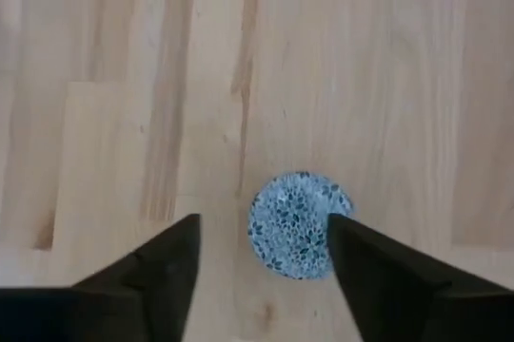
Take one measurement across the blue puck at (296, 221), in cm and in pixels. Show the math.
Physical size ≈ 5.9 cm
Opposite edges: (279, 274), (313, 174)
Size in the image = √((313 − 279)² + (274 − 174)²) = 106 px
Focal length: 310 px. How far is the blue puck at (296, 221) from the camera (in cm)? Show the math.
Distance from the camera = focal length × physical size / size in the image = 310 × 5.9 / 106 = 17.3 cm
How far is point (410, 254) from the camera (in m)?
0.073
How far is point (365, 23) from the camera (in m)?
0.208
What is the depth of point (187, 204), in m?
0.218
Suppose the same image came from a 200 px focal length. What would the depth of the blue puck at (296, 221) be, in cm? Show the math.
Distance from the camera = focal length × physical size / size in the image = 200 × 5.9 / 106 = 11.1 cm
